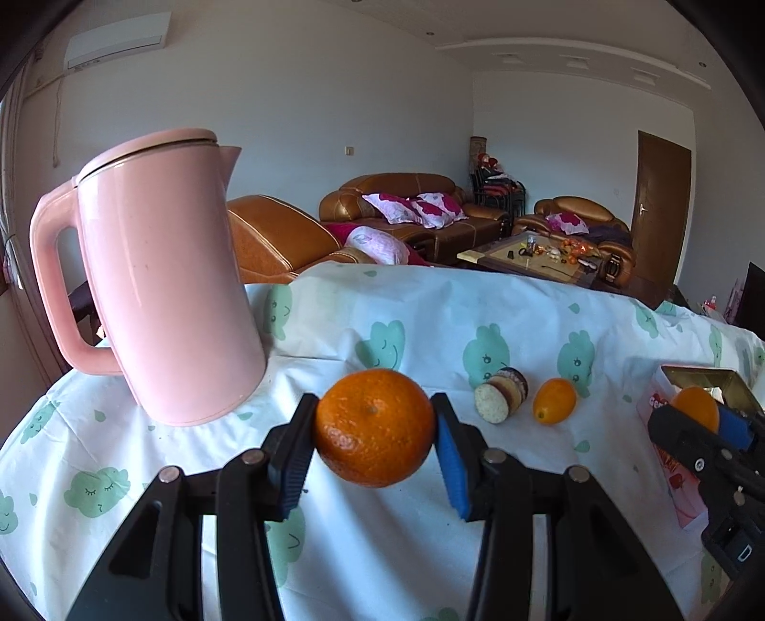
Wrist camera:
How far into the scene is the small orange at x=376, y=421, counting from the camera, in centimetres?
9.3
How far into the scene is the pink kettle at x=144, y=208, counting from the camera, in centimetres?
12.4
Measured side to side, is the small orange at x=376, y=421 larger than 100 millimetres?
no
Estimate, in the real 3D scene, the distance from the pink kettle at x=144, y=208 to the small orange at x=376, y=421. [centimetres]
17.5
